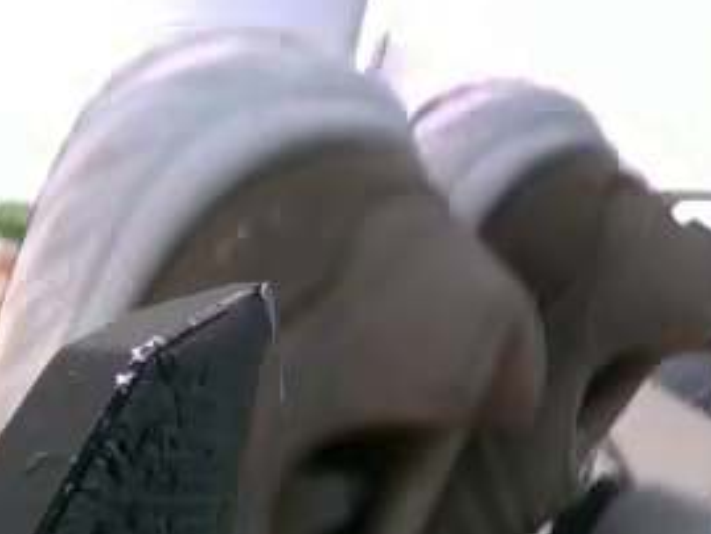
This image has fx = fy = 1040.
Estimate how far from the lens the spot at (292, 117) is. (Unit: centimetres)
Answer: 22.1
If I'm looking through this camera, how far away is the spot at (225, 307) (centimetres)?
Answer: 9.3
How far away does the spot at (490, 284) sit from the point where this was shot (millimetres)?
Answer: 230
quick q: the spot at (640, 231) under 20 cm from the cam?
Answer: No.
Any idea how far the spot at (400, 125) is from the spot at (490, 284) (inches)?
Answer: 1.6
